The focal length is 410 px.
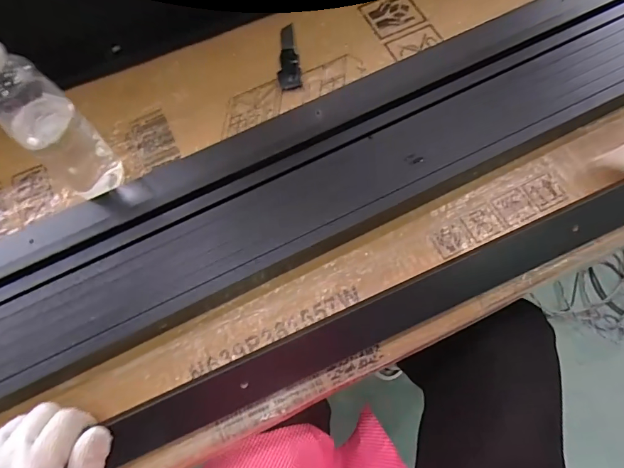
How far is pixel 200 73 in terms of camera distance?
0.479 m

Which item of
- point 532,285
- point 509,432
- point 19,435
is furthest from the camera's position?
point 509,432

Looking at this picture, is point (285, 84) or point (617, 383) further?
point (617, 383)

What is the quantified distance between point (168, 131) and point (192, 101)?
1.81 inches

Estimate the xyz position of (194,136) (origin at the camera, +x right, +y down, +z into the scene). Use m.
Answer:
(-0.130, -0.108, 0.450)

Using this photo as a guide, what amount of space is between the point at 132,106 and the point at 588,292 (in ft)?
3.959

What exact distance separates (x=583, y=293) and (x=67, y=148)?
1246 millimetres

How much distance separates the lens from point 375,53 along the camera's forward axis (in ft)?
1.542

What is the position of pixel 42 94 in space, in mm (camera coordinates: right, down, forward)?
(-218, -113, 329)

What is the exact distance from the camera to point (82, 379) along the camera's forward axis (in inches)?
14.12

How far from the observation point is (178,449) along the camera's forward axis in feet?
1.116

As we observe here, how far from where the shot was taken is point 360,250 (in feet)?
1.292

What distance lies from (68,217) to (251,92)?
9.31 inches

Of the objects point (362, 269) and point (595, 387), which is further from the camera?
point (595, 387)

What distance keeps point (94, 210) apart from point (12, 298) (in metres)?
0.107

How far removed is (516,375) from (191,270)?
0.348m

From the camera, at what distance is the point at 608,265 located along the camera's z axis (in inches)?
45.18

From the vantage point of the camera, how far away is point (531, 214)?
39.1 centimetres

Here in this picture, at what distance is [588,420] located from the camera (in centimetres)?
102.2

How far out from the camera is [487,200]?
1.307 ft

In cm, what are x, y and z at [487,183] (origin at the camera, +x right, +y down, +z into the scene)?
(17.6, -5.0, 40.5)

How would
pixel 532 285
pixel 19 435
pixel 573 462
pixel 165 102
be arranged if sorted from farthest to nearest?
pixel 573 462, pixel 165 102, pixel 532 285, pixel 19 435

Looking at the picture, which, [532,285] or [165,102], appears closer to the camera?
[532,285]
